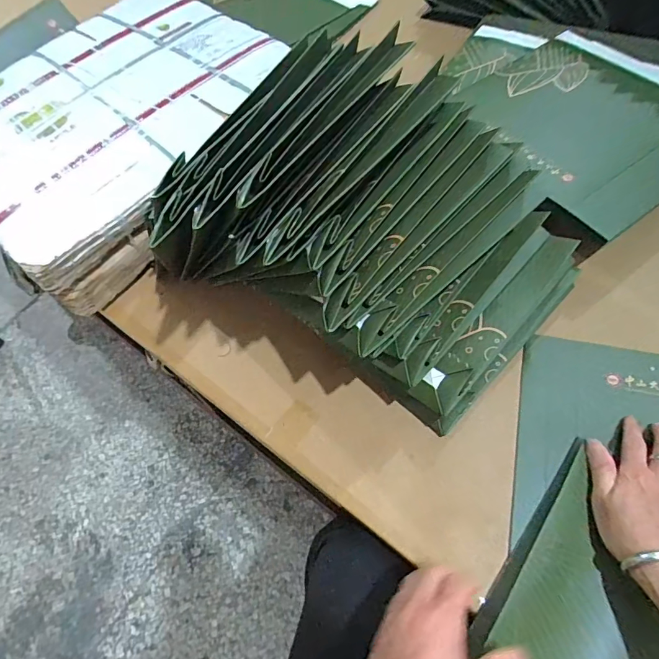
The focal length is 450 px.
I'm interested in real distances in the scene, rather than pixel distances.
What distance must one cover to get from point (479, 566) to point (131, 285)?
55.7 cm

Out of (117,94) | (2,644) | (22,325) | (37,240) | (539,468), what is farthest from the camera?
(22,325)

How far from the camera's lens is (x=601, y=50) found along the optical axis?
0.671 m

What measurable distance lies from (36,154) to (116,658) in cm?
109.2

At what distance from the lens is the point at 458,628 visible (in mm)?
331

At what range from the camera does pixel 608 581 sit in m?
0.404

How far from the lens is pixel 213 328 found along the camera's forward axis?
0.600m

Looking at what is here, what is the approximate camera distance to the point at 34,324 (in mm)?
1532

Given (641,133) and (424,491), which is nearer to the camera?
(424,491)

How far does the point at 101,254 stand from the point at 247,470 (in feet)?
2.625

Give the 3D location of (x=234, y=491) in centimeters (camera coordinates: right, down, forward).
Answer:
(-25.1, 42.9, 119.3)

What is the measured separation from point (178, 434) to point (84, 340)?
1.600ft

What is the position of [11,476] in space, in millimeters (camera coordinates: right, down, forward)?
(-903, 417, 1277)

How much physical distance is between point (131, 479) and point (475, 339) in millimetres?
1108

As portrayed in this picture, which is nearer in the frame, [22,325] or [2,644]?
[2,644]

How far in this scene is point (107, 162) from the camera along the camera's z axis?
1.959ft

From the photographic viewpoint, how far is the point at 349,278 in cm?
40.9

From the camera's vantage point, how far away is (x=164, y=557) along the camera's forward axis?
3.734 ft

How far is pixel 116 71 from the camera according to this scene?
2.249 ft

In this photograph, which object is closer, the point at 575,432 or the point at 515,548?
the point at 515,548

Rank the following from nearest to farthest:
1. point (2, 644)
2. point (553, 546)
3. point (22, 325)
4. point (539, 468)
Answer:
point (553, 546)
point (539, 468)
point (2, 644)
point (22, 325)

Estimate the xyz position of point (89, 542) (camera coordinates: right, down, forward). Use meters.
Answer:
(-0.627, 0.558, 1.176)

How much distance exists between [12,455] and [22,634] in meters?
0.470
